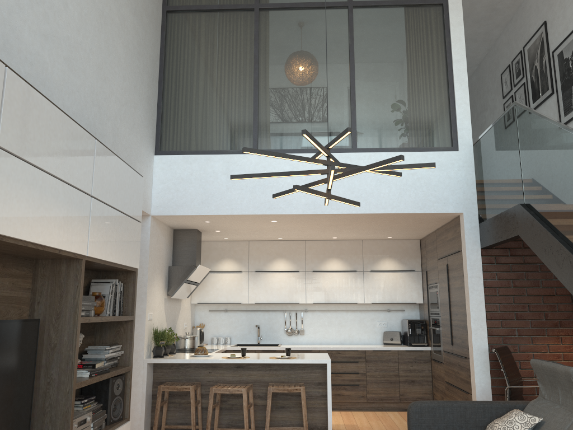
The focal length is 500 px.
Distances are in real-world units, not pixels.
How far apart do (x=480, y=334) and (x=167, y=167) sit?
3.85 m

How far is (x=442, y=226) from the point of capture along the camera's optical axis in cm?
626

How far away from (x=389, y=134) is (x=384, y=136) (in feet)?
0.22

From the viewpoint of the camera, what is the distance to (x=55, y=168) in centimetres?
275

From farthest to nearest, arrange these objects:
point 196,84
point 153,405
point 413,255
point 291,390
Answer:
1. point 413,255
2. point 196,84
3. point 153,405
4. point 291,390

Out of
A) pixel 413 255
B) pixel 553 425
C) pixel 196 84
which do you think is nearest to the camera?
pixel 553 425

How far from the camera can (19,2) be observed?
3.02m

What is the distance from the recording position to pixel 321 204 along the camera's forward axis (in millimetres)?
5497

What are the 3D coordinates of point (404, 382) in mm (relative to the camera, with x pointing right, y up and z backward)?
(1630, -2308, -6834)

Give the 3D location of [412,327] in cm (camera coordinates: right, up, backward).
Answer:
(179, -160, -709)

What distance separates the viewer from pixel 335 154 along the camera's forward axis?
18.4 ft

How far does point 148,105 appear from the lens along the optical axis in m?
5.50

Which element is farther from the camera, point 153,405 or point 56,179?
point 153,405

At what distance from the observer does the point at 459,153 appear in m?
5.55

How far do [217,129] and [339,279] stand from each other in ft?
9.86

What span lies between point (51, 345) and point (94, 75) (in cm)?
222

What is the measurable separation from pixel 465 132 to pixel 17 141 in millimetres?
4643

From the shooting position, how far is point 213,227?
637 centimetres

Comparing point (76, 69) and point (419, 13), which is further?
point (419, 13)

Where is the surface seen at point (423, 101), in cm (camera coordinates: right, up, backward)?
(159, 131, -573)

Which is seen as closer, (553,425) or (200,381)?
(553,425)

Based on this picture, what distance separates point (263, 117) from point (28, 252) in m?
3.51

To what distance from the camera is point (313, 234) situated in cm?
694
